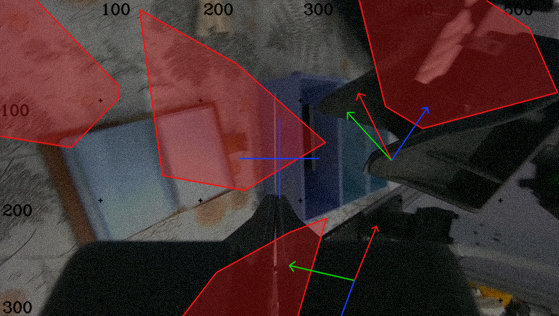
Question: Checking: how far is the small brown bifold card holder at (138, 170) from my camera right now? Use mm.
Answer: 251 millimeters

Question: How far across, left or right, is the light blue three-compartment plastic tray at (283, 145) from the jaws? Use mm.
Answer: 5 millimeters to the right

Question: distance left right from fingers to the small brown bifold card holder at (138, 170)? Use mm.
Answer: 125 millimeters to the left

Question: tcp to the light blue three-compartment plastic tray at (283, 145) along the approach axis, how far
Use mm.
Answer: 149 millimeters

